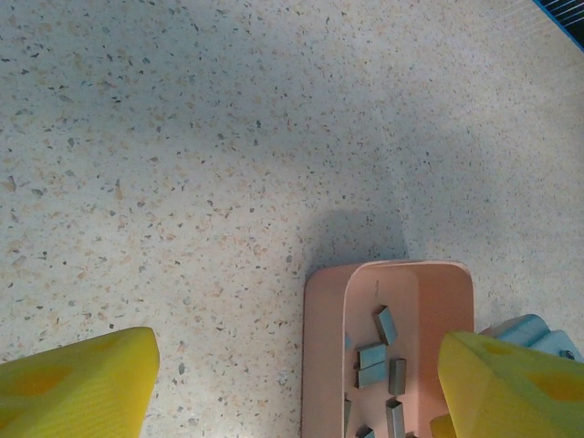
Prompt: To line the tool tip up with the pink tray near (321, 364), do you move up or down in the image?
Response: down

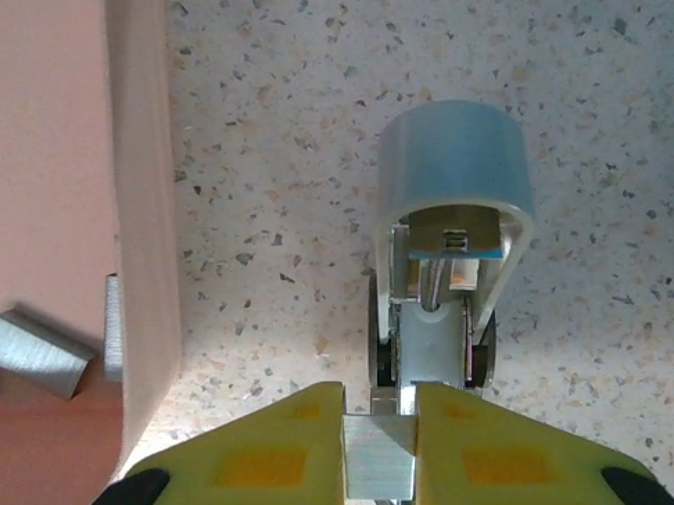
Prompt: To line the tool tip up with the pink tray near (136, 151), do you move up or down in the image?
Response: up

